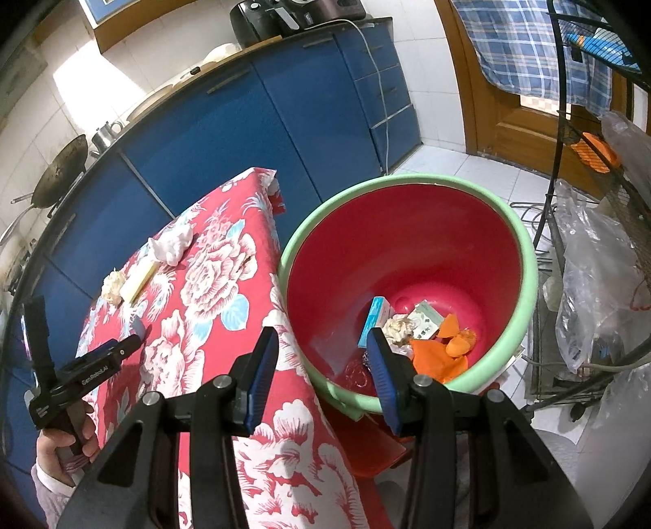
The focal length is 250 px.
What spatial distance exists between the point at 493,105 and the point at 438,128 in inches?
14.91

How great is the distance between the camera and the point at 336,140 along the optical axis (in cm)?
89.5

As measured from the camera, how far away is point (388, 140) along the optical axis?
42.17 inches

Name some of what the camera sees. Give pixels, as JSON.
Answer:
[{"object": "tiled wall", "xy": [86, 86]}]

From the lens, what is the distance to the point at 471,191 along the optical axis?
207 millimetres

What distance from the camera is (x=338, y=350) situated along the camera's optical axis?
1.105 feet

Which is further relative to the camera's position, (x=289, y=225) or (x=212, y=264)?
(x=289, y=225)

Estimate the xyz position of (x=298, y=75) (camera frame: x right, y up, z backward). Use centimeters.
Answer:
(-8.6, 66.9, -66.6)

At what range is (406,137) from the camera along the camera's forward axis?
3.749ft

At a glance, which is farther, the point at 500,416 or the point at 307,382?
the point at 307,382

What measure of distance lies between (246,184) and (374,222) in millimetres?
214

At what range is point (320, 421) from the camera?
133 mm

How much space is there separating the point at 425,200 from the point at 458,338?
0.712 feet

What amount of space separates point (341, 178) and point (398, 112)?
500 millimetres

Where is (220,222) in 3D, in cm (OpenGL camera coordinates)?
(-14.7, 6.8, -33.0)

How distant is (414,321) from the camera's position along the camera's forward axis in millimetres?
387

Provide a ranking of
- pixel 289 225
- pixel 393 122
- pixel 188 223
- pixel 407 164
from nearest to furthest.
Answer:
pixel 188 223 → pixel 289 225 → pixel 393 122 → pixel 407 164

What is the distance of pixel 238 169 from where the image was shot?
71.1 cm
